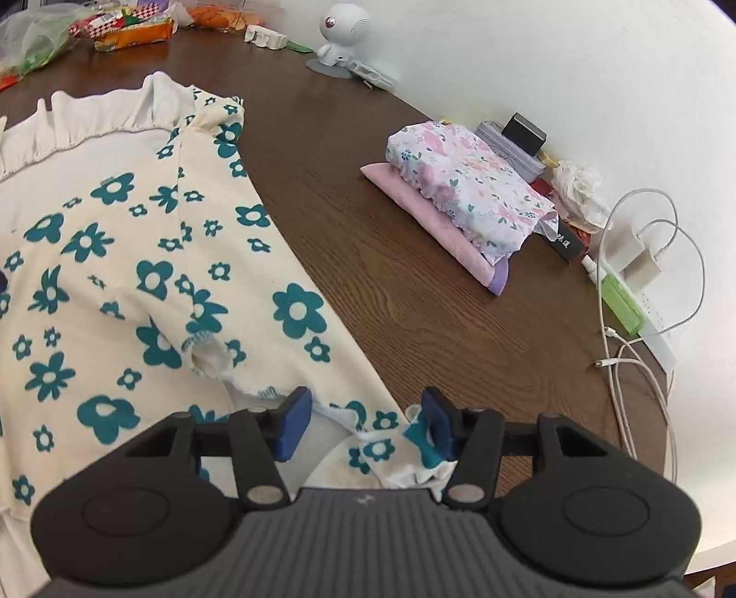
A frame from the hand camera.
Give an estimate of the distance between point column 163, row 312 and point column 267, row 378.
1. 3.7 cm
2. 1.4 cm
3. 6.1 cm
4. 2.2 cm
3
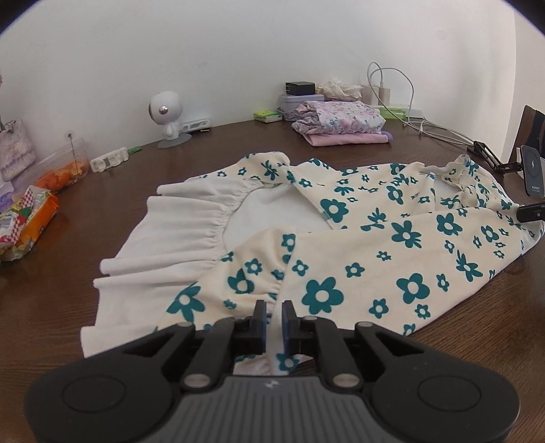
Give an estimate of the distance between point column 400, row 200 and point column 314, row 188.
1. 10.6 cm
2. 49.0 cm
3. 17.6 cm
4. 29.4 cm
1
